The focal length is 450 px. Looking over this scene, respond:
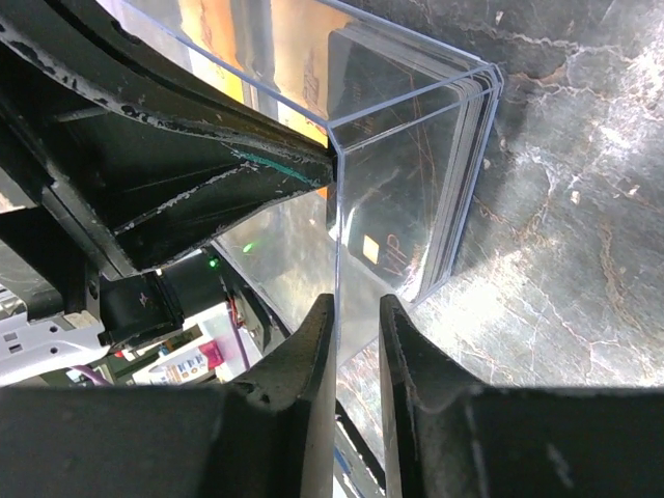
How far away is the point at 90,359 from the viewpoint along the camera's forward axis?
426 mm

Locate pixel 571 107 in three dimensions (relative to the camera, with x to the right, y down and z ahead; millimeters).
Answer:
(62, -36, 111)

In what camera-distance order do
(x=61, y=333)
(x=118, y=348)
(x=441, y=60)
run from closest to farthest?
(x=441, y=60) < (x=61, y=333) < (x=118, y=348)

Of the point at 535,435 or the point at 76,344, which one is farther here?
the point at 76,344

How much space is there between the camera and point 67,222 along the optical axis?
131 mm

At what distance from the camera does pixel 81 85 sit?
4.10 inches

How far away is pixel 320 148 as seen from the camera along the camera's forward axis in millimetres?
159

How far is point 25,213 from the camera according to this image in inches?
5.25

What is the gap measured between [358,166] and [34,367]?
383 mm

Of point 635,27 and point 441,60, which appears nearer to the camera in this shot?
point 635,27

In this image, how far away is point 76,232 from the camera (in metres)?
0.135

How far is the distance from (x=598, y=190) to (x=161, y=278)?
1.486ft

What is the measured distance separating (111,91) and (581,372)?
0.158 meters

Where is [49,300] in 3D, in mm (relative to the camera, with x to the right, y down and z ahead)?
(-83, 15, 137)

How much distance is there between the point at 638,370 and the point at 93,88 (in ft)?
0.527

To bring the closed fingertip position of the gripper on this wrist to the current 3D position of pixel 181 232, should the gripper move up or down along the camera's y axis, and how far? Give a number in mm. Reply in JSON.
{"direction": "up", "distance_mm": 23}

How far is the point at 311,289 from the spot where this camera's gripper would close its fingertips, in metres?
0.175

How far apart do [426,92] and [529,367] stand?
0.347ft

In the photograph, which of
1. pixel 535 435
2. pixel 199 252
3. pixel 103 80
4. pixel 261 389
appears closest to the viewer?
pixel 535 435

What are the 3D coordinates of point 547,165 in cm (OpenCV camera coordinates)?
(6.1, -2.4, 12.3)

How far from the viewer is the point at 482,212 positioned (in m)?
0.152

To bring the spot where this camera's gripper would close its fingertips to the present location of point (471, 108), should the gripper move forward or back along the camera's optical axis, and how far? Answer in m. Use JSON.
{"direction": "back", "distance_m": 0.019}

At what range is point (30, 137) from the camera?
4.27 inches

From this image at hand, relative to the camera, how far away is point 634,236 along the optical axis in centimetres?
10.9

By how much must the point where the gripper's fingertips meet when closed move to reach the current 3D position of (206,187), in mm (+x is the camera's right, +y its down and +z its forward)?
(-51, -38, 5)

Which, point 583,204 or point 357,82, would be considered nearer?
point 583,204

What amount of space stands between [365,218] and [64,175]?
0.302ft
